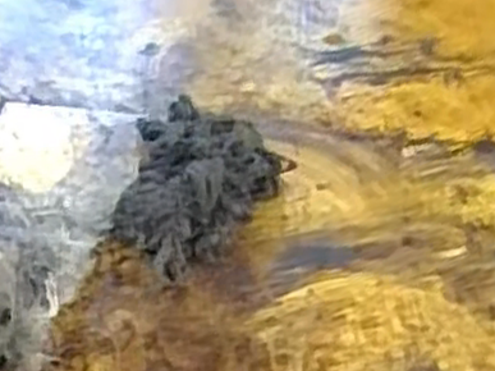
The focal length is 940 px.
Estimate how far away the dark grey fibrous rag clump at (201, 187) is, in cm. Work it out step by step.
Edge pixels: (240, 119), (127, 243)
Physical span ≈ 15.5 cm
Span in the image = √((240 - 127)² + (243 - 119)²) = 168 px
Distance = focal length · physical span / span in the image = 940 · 15.5 / 168 = 86.7 cm
